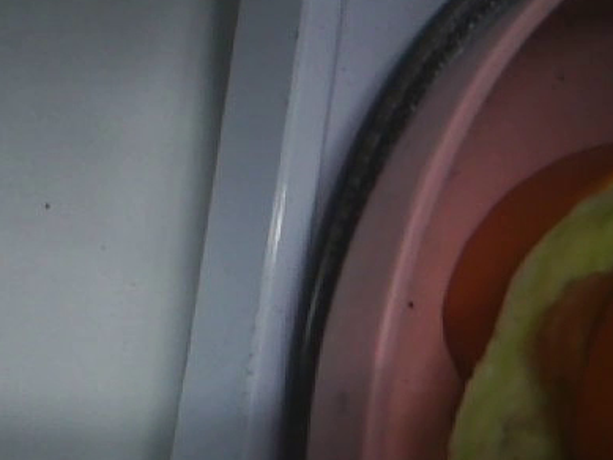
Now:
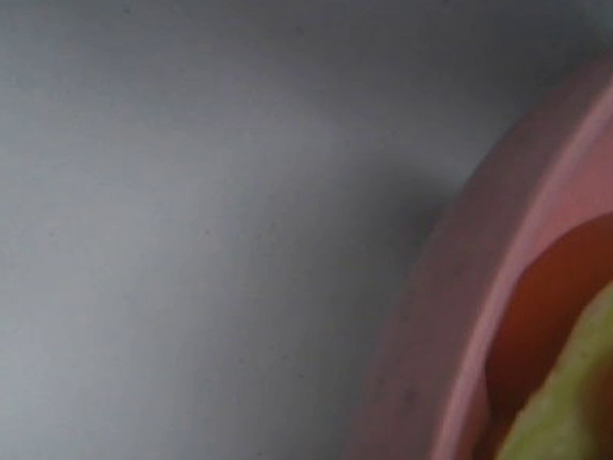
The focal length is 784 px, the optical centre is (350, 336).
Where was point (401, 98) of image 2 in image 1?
out of view
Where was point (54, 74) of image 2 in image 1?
out of view
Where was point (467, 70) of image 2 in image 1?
out of view
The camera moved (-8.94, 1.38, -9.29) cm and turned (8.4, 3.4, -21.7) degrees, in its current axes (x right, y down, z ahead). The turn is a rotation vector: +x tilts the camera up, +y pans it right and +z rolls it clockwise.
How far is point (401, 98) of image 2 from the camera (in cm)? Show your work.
Match in image 1: out of view, so can't triangulate
Depth ~ 24.8 cm
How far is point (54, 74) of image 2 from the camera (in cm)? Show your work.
Match in image 1: out of view, so can't triangulate
Depth ~ 18.6 cm
